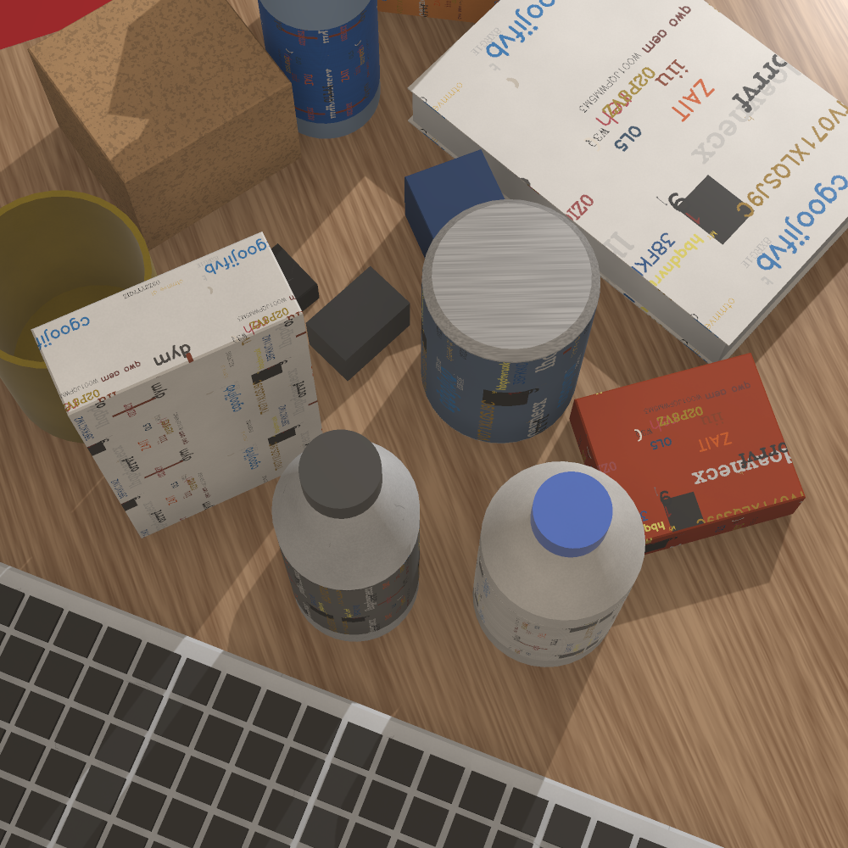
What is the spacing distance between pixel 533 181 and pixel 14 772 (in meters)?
0.357

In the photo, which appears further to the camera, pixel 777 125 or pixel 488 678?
pixel 777 125

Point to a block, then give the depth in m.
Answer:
(359,323), 0.743 m

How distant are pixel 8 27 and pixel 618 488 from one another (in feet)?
4.272

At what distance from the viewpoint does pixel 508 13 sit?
794 millimetres

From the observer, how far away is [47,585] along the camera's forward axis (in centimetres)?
71.3

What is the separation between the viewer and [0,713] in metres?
0.691

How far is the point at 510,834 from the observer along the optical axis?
678mm

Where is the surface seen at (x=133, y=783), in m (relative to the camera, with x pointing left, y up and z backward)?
(0.123, -0.153, -0.681)

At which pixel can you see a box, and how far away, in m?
[188,382], 0.602 m

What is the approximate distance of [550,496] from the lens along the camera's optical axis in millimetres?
600

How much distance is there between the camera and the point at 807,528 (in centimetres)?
73.8

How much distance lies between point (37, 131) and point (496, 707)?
1.206ft

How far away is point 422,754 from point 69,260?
27.9cm

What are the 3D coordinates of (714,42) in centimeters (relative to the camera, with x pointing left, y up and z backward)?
(-14.3, 18.8, -78.9)

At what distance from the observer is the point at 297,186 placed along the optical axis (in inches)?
31.34

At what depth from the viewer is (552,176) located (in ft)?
2.504

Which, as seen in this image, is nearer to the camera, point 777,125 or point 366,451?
point 366,451

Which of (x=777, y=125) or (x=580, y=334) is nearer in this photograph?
(x=580, y=334)
